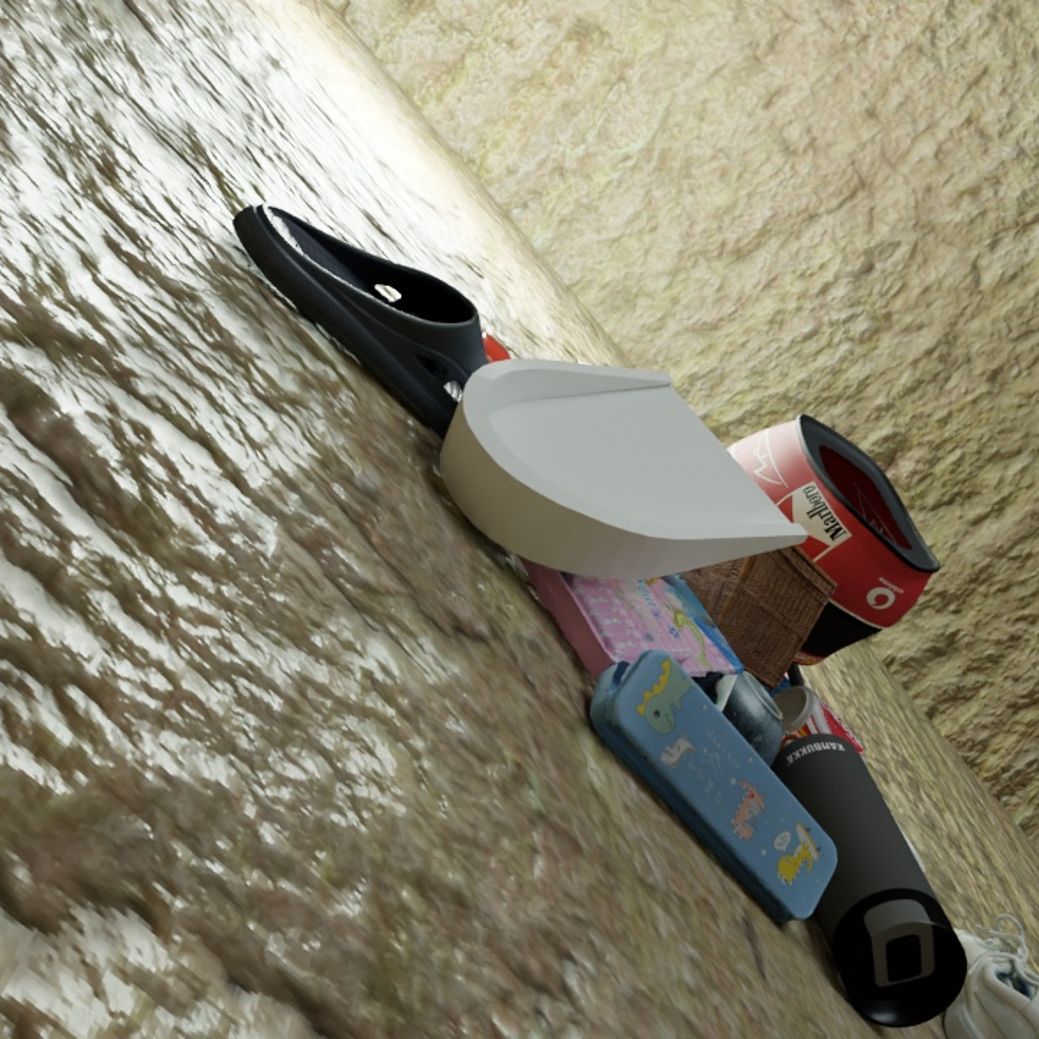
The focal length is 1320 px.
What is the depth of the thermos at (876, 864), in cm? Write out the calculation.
Edges: (789, 740), (928, 1019)
True size parallel to the image plane ≈ 22.9 cm
Apparent size = √((928 - 789)² + (1019 - 740)²) = 312 px
Depth = focal length · true size / apparent size = 1320 · 22.9 / 312 = 96.9 cm
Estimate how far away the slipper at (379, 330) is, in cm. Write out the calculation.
Edges: (238, 211), (456, 408)
True size parallel to the image plane ≈ 20.9 cm
Apparent size = √((456 - 238)² + (408 - 211)²) = 294 px
Depth = focal length · true size / apparent size = 1320 · 20.9 / 294 = 93.8 cm
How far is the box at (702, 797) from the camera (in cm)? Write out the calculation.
Edges: (605, 670), (822, 895)
True size parallel to the image plane ≈ 19.7 cm
Apparent size = √((822 - 605)² + (895 - 670)²) = 313 px
Depth = focal length · true size / apparent size = 1320 · 19.7 / 313 = 83.1 cm
